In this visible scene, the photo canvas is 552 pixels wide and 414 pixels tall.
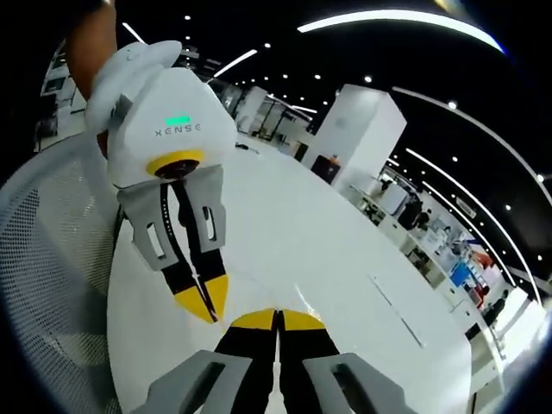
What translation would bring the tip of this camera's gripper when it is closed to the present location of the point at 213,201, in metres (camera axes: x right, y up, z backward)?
(-0.058, 0.070, -0.001)

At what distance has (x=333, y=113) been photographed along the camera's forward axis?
2.685 m

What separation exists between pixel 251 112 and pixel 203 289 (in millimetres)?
6011

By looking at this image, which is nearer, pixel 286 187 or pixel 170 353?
pixel 170 353

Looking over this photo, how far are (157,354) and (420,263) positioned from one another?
16.362ft

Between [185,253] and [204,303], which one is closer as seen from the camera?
[204,303]

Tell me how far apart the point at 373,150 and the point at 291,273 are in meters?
2.889

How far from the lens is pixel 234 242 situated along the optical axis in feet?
1.089

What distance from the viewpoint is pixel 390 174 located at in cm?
491.1

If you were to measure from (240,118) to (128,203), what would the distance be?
591.4 cm

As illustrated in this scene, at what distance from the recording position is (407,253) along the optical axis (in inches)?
142.67

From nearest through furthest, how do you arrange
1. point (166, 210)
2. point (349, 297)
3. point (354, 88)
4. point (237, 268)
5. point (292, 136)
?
point (166, 210) → point (237, 268) → point (349, 297) → point (354, 88) → point (292, 136)

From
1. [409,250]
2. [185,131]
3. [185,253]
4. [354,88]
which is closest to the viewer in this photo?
[185,131]

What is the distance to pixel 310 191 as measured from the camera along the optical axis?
3.049ft

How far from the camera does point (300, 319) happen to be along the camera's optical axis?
0.310 ft

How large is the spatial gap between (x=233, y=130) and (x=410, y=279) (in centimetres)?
88.6

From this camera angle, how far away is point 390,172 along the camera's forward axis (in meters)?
4.920

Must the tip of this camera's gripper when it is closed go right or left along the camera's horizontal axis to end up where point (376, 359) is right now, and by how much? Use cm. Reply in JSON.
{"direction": "right", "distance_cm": 17.2}

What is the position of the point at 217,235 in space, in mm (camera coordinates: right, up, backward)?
(-46, -11, -136)

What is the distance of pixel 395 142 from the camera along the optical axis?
100.68 inches

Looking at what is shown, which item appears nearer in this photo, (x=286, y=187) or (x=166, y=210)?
(x=166, y=210)

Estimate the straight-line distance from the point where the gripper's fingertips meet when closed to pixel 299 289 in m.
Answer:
0.196

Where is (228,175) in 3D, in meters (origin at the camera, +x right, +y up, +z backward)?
(-0.161, 0.156, -0.587)

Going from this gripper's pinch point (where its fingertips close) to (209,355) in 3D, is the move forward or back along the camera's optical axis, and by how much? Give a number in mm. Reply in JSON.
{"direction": "back", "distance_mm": 75}

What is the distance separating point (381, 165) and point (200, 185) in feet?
11.136

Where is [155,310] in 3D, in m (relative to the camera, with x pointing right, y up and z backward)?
(-0.141, -0.104, -0.159)

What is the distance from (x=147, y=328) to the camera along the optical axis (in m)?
0.137
